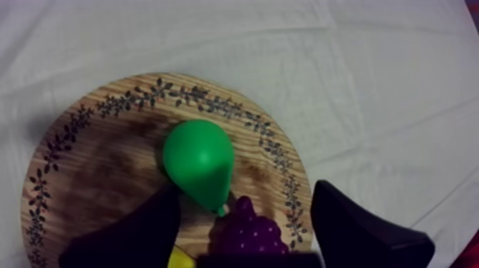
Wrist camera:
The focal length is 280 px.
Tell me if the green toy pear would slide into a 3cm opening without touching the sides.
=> No.
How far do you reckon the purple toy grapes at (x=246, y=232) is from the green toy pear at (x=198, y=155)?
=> 9cm
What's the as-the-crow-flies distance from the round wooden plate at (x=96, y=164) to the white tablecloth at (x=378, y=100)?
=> Roughly 40cm in a straight line.
